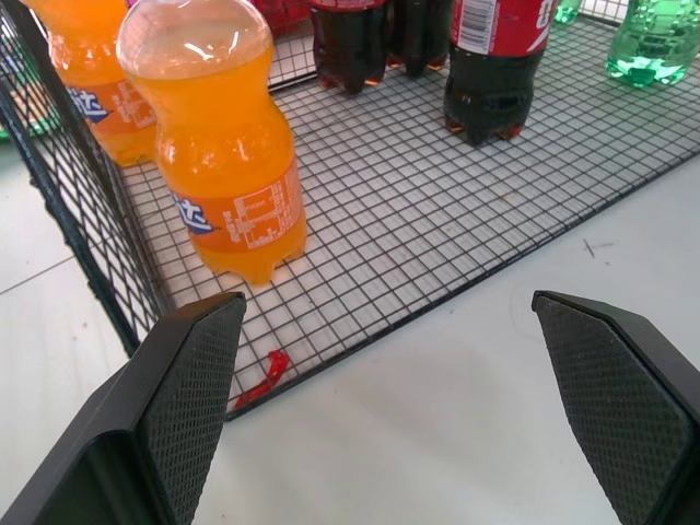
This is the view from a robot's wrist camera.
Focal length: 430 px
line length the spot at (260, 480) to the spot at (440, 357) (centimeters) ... 9.4
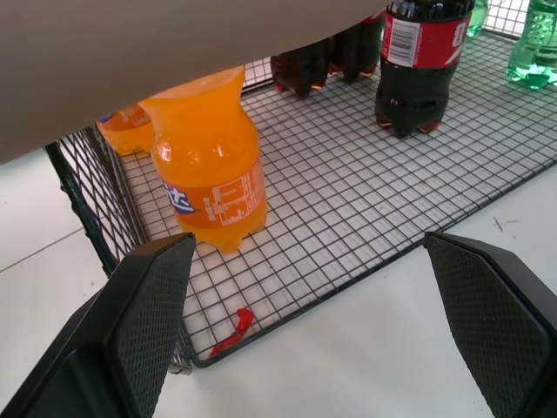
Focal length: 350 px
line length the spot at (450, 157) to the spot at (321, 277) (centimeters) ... 15.8
